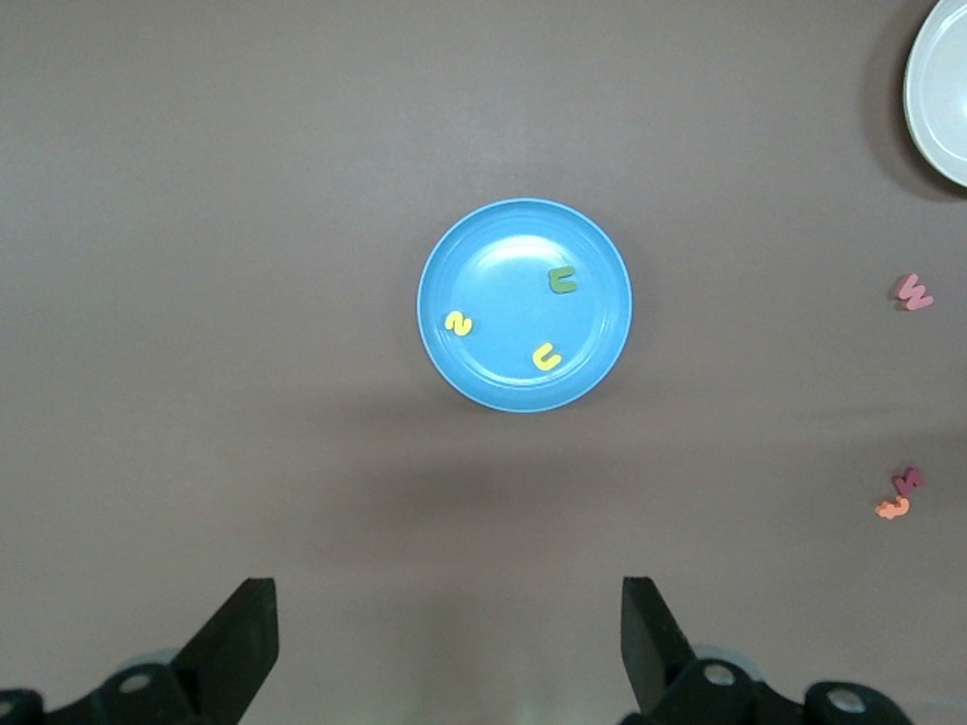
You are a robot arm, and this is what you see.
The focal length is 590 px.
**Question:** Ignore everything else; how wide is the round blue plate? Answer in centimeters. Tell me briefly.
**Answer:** Approximately 20.0 centimeters.

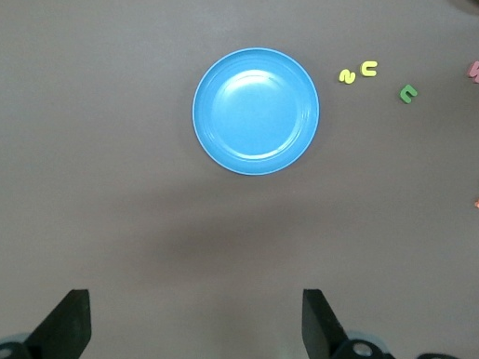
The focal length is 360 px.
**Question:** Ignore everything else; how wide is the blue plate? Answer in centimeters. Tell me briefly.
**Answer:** Approximately 20.0 centimeters.

